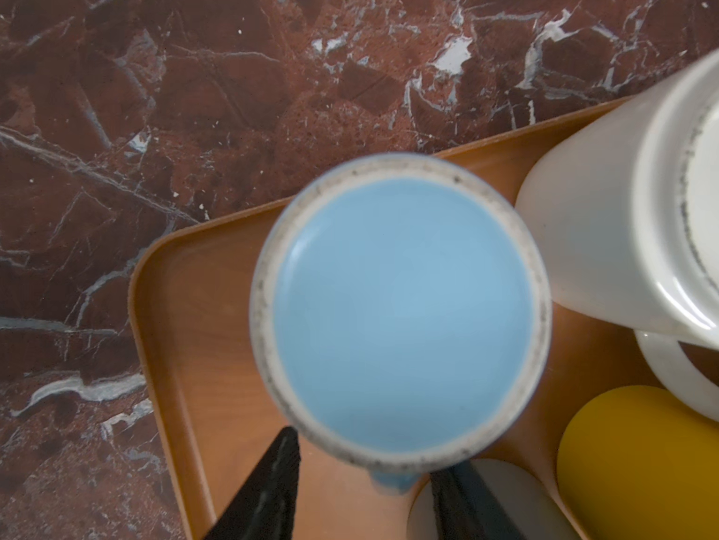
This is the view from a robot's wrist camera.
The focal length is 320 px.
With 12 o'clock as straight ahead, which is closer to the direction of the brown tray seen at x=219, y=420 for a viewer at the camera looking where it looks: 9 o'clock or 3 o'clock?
9 o'clock
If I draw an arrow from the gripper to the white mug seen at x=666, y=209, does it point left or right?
right
